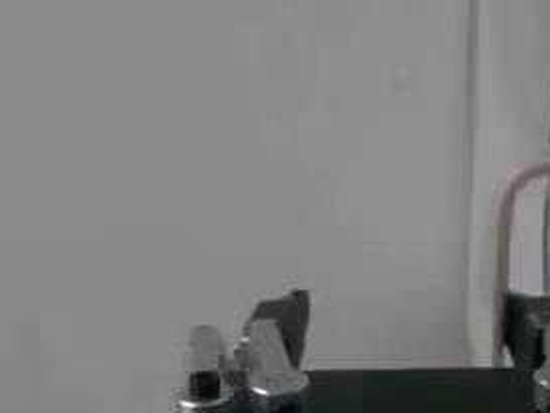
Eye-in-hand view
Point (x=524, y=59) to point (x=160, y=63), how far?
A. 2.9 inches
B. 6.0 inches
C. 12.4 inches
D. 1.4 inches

C.

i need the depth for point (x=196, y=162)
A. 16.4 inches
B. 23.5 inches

B.

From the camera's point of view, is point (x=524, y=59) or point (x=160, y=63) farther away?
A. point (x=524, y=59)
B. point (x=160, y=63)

B.

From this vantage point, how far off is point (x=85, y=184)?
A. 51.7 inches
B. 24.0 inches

B.

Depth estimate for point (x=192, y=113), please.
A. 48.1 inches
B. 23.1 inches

B.

